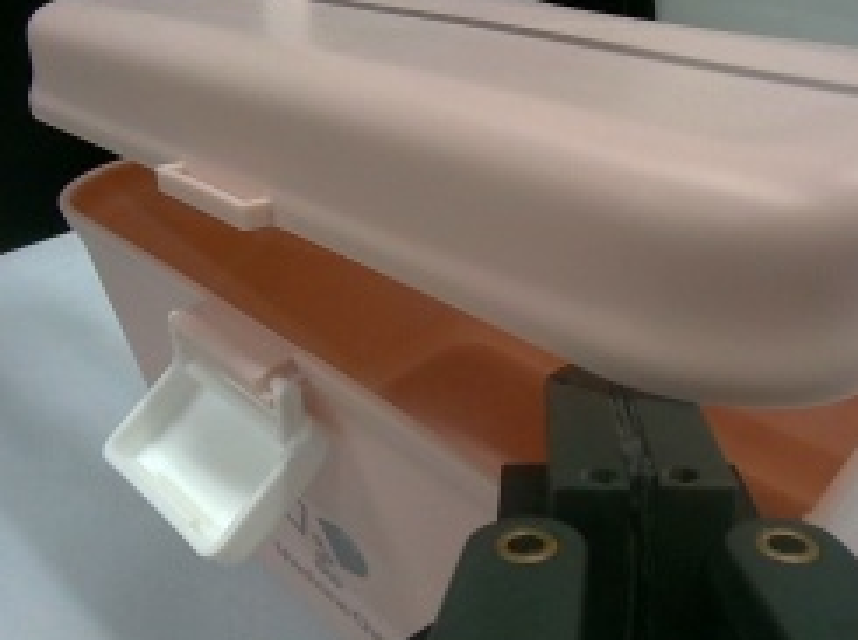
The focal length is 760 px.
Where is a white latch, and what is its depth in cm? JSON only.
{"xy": [215, 445], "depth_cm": 15.8}
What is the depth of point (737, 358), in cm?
7.3
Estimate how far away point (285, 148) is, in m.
0.10
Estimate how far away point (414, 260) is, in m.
0.09
